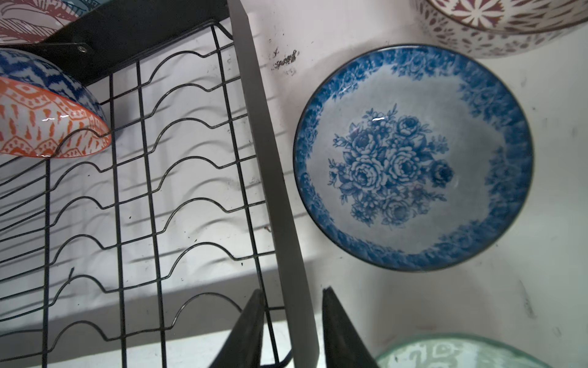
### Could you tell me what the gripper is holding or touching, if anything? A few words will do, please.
It doesn't appear to hold anything

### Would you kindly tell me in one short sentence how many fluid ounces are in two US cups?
Two US cups are 16 US fluid ounces.

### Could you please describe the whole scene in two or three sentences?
A dark wire dish rack with wavy dividers stands on a white surface, with patterned dishware tilted in its upper left part. To the right lies a white bowl with blue floral decoration, and other patterned dishes are partly visible at the edges. Two dark gripper fingertips show at the bottom of the view.

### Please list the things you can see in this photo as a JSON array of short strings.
["dark wire dish rack", "blue and white floral bowl", "orange and blue patterned dishware in the rack", "reddish-brown patterned bowl at the top right", "pale green-rimmed dish at the bottom", "white surface", "dark gripper fingertips"]

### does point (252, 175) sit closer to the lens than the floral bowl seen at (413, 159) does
No

